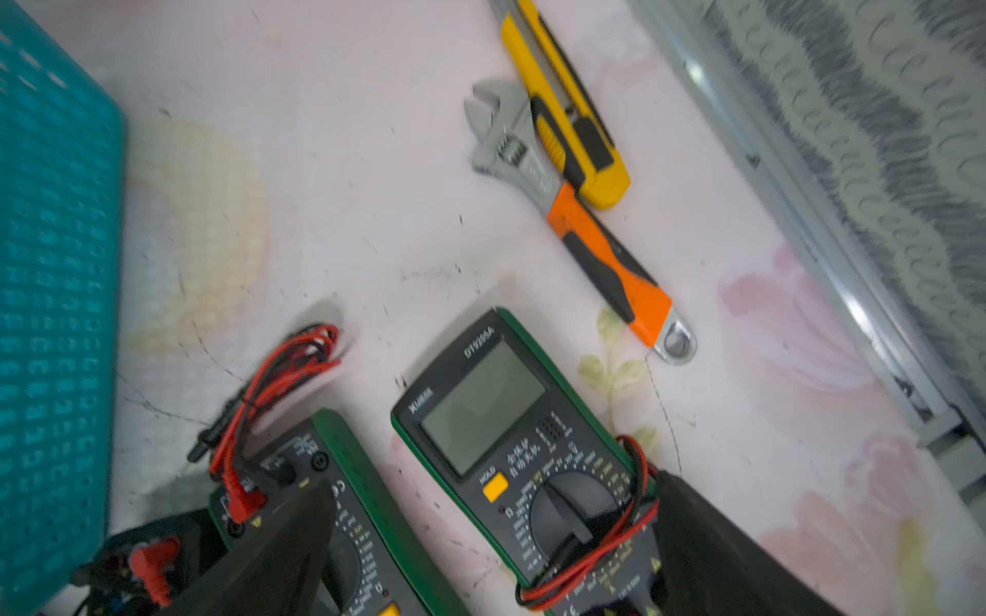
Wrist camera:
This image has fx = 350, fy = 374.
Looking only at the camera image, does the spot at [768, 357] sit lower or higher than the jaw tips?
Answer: higher
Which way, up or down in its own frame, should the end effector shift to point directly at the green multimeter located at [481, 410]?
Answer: down
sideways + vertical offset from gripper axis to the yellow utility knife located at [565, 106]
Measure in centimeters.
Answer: 4.5 cm right and 9.3 cm up
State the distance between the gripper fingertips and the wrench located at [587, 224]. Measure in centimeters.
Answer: 15.1 cm
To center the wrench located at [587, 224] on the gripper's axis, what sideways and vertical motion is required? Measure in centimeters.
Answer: 5.6 cm right and 3.5 cm up
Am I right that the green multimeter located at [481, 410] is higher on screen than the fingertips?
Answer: yes
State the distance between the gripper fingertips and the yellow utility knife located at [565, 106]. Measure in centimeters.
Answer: 20.4 cm
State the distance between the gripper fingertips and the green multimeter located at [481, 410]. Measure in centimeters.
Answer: 9.7 cm
